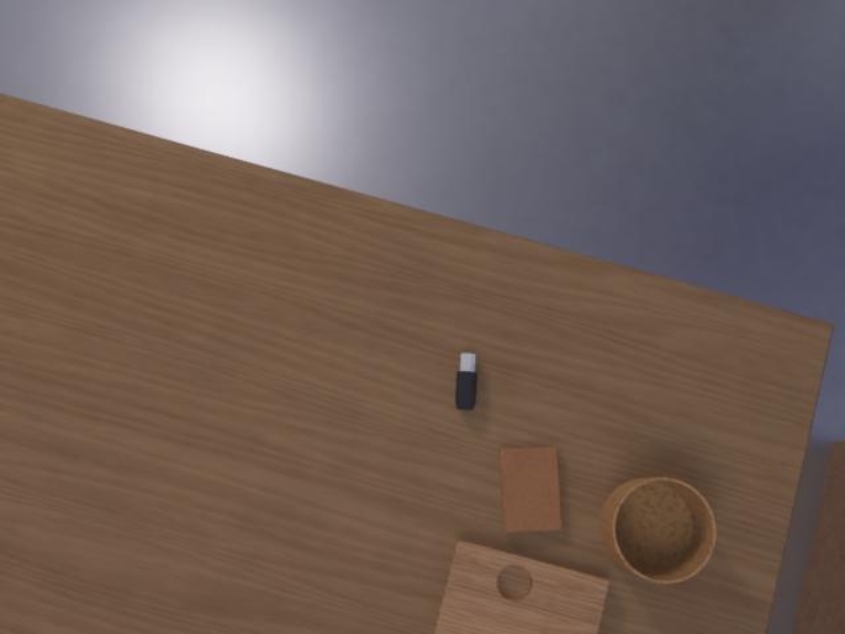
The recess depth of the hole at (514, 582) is 1.0 centimetres.
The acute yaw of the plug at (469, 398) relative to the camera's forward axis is 1 degree.
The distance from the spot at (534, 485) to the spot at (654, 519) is 10.0 centimetres.
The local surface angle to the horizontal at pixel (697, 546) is 89 degrees.
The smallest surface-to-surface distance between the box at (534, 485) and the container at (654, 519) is 3.1 centimetres.
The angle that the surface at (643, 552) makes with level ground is 0 degrees.
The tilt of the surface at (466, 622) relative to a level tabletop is 0 degrees.
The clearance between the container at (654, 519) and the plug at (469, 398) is 12.9 centimetres.
